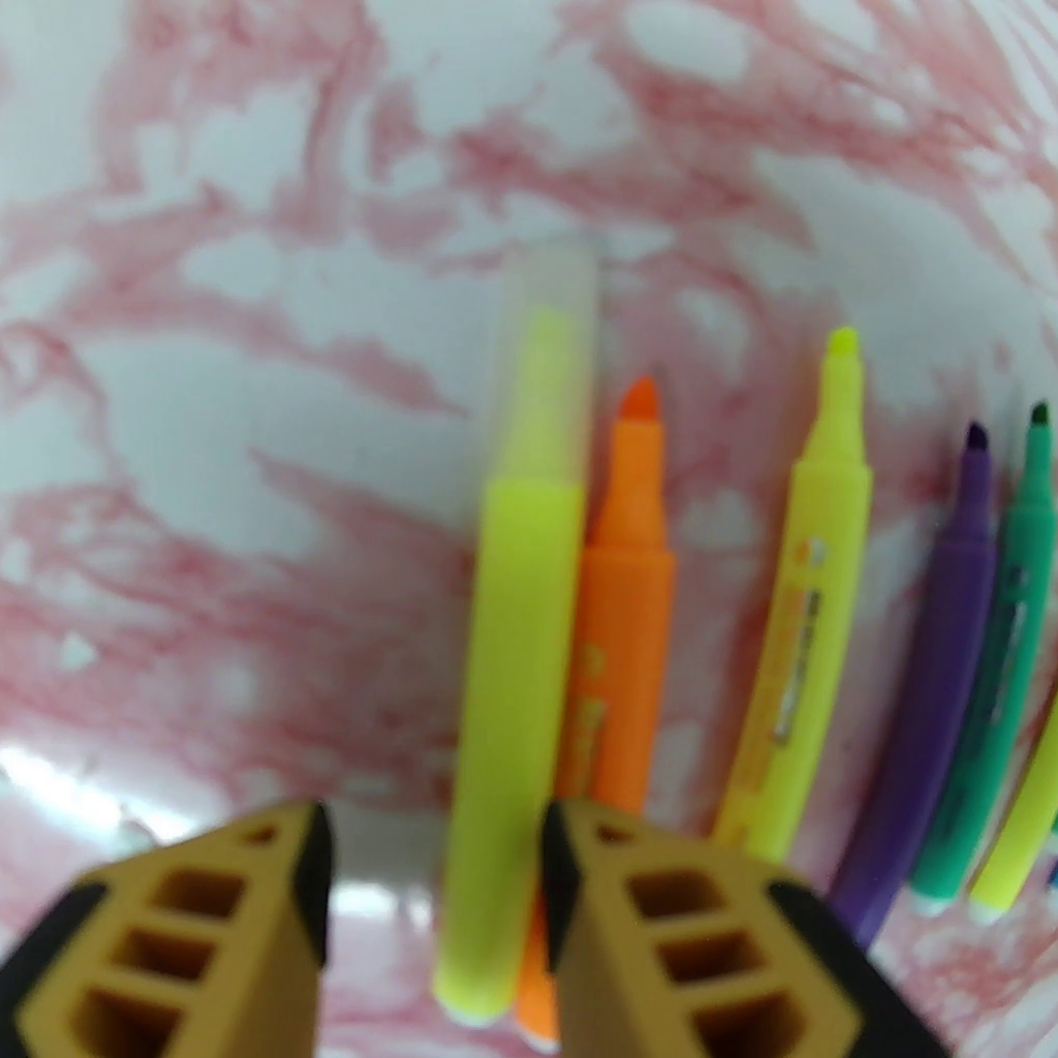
Edge to edge, the yellow highlighter @ column 533, row 512 spans 0.6 in.
In camera coordinates, the orange pen @ column 625, row 600 has a depth of 3.9 in.
Along the camera's viewing axis, the yellow pen @ column 808, row 622 is 3.9 in out.
